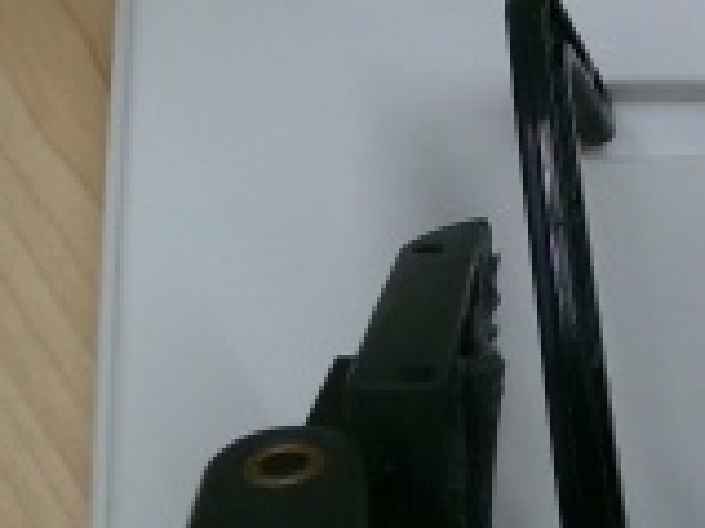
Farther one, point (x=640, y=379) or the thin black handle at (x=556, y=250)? point (x=640, y=379)
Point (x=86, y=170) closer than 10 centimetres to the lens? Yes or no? no
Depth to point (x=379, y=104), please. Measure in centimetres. about 18.3 centimetres
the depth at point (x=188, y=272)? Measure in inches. about 6.8 inches
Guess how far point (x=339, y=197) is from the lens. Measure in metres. about 0.177 metres
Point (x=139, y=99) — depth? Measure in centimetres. about 18.4 centimetres
